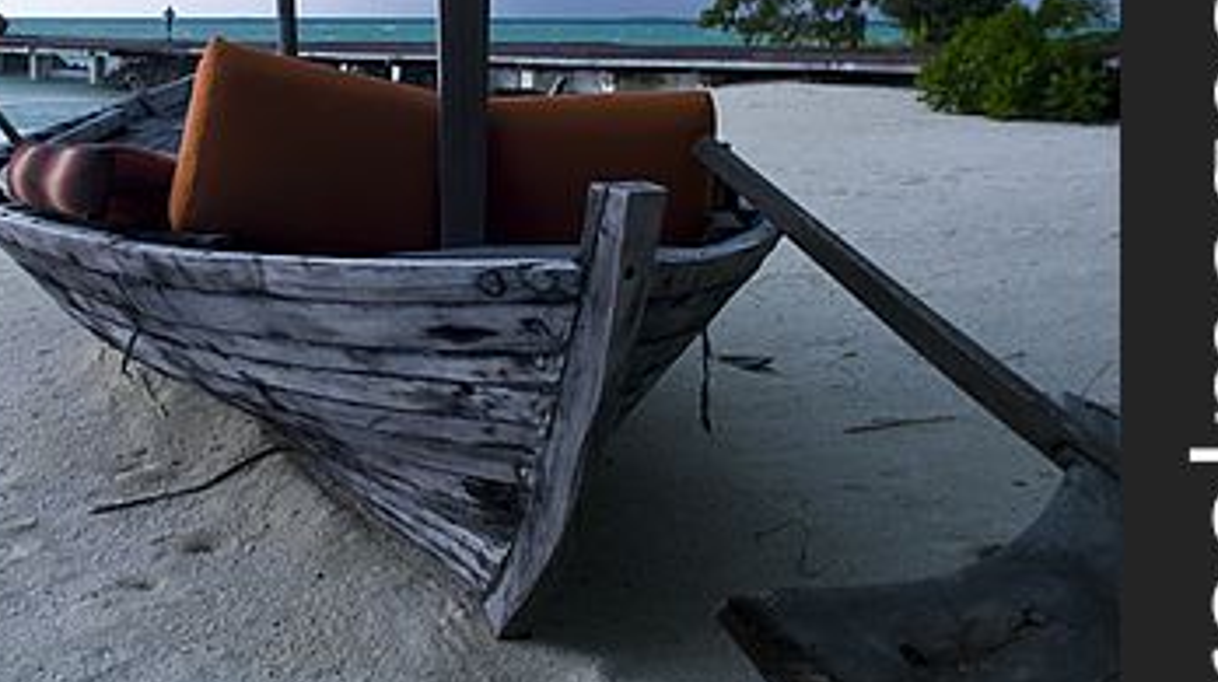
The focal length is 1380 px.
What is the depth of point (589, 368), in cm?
210.8
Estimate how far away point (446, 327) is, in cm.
219.9
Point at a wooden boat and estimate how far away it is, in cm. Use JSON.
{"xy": [400, 347], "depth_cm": 226.8}
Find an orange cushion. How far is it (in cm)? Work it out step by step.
Position in the image: (306, 159)
Edges: (187, 134), (435, 183)
Apparent span = sqrt((435 - 187)**2 + (183 - 134)**2) = 253 px
True span ~ 48.9 cm
Distance = focal length * true span / apparent span = 1380 * 48.9 / 253 = 266.7 cm
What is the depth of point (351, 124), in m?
2.713
